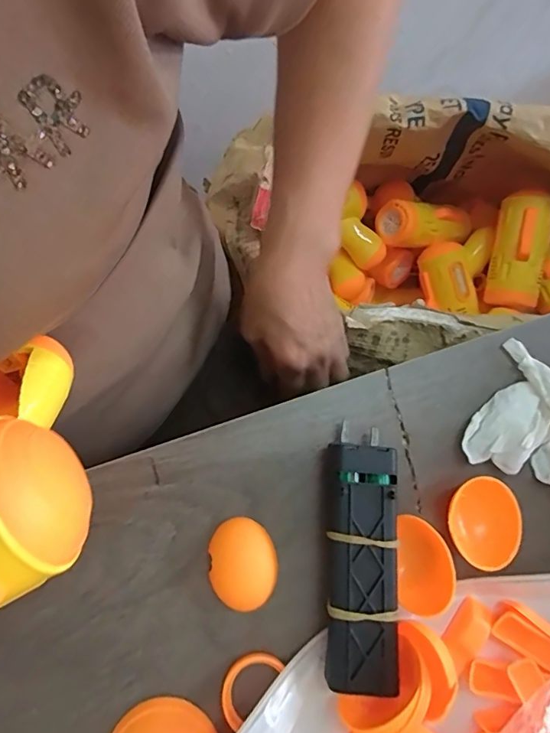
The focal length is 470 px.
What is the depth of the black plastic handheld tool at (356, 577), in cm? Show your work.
Edges: (372, 430), (372, 697)
Real span across the line of sight ≈ 13.2 cm
Span in pixels = 697 - 430 = 267 px
Distance = focal length × real span / span in pixels = 470 × 13.2 / 267 = 23.2 cm
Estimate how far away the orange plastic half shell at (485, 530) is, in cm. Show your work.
Edges: (484, 475), (485, 573)
Real span across the line of sight ≈ 5.0 cm
Span in pixels = √((485 - 484)² + (573 - 475)²) = 98 px
Distance = focal length × real span / span in pixels = 470 × 5.0 / 98 = 24.0 cm
